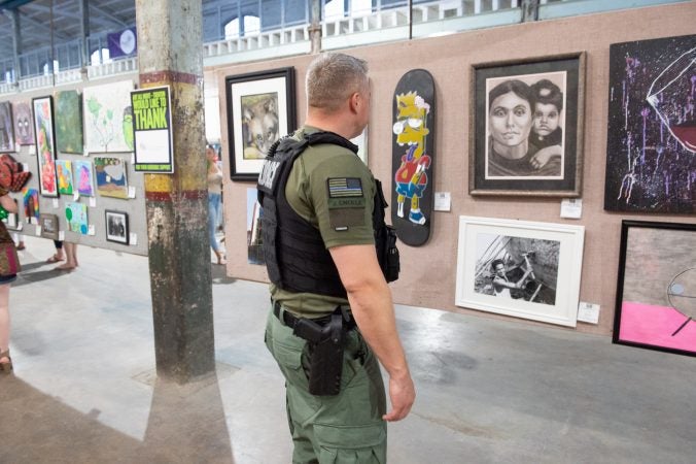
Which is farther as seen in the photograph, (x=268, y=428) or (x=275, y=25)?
(x=275, y=25)

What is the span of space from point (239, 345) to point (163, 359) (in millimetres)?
729

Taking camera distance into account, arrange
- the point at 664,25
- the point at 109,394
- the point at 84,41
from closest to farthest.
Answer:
the point at 664,25
the point at 109,394
the point at 84,41

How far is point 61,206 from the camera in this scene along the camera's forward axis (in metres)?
4.91

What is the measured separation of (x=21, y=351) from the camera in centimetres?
363

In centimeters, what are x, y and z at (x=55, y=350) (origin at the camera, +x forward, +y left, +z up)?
(365, 222, -89)

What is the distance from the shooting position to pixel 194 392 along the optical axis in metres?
3.00

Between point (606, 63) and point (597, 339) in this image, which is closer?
point (606, 63)

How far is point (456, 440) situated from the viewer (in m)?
2.47

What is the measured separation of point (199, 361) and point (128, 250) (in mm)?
1726

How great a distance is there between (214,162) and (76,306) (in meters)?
2.31

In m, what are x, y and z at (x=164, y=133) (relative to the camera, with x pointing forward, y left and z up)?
(2.92, 1.12, 0.60)

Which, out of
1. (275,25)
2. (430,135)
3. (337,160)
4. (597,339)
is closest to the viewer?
(337,160)

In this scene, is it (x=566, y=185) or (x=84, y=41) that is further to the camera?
(x=84, y=41)

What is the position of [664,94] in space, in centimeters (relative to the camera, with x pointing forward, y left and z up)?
(195, -128, 56)

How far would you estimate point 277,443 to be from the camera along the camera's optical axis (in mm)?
2465

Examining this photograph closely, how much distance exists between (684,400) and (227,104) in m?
3.43

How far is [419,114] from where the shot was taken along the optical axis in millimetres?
2529

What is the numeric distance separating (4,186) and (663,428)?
4180 millimetres

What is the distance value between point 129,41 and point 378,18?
10907 mm

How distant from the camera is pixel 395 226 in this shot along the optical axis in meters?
2.71

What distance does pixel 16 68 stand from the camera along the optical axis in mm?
13562

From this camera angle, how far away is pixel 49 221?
16.4ft
